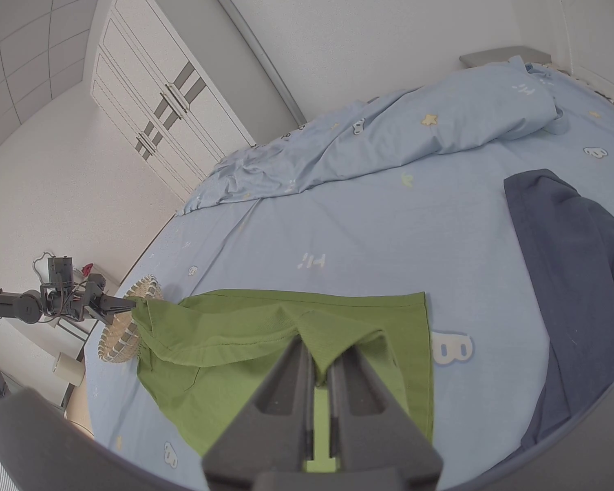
> What distance is there between the surface at (331, 127) and the surface at (214, 54), in cm?
That's roughly 104 cm.
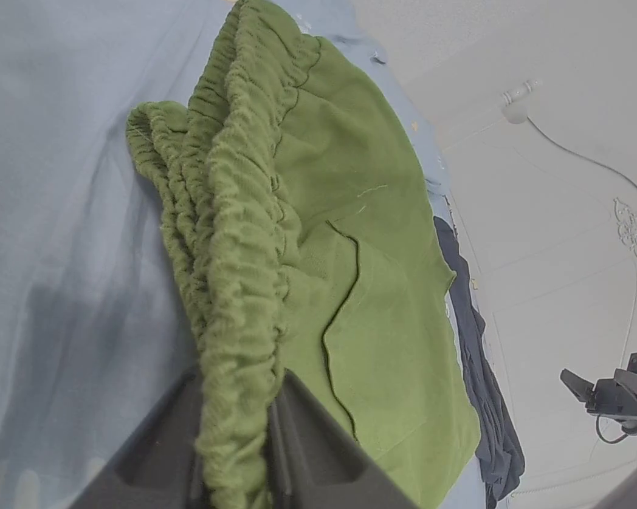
> What distance is there between the surface at (87, 358) and the surface at (315, 24), in cm?
That's roughly 51 cm.
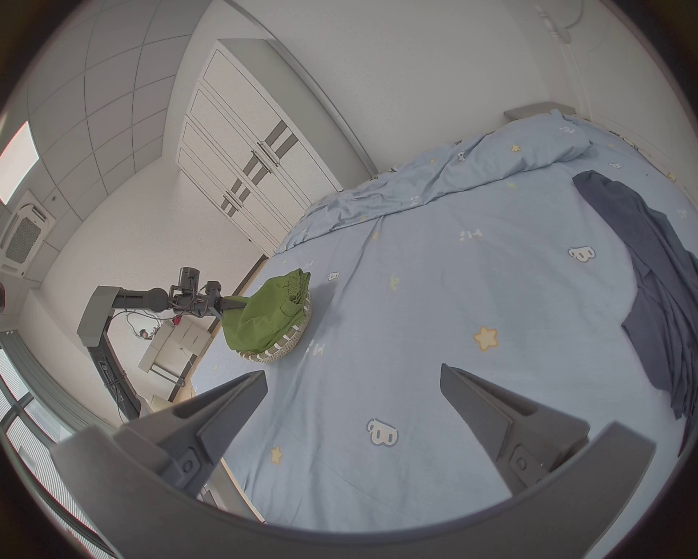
> What distance is there between the surface at (516, 233) and the surface at (493, 197), in cm?
That's roughly 16 cm.
